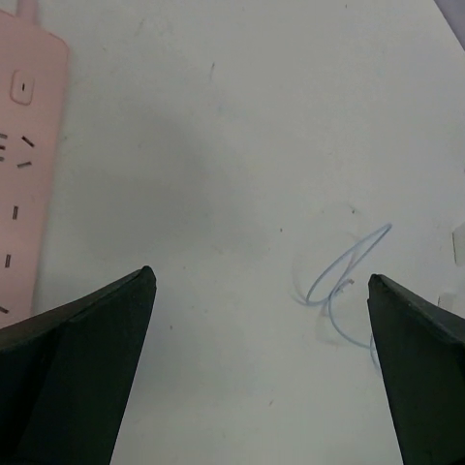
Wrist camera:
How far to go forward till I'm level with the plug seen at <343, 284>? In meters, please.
0.164 meters
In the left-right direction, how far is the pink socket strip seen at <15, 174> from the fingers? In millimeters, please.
left 143 millimeters
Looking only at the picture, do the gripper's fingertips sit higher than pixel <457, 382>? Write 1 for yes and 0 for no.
1
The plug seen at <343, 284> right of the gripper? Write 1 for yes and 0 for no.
1
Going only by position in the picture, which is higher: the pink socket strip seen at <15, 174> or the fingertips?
the pink socket strip seen at <15, 174>
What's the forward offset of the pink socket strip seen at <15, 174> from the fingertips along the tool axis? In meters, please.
0.079 meters
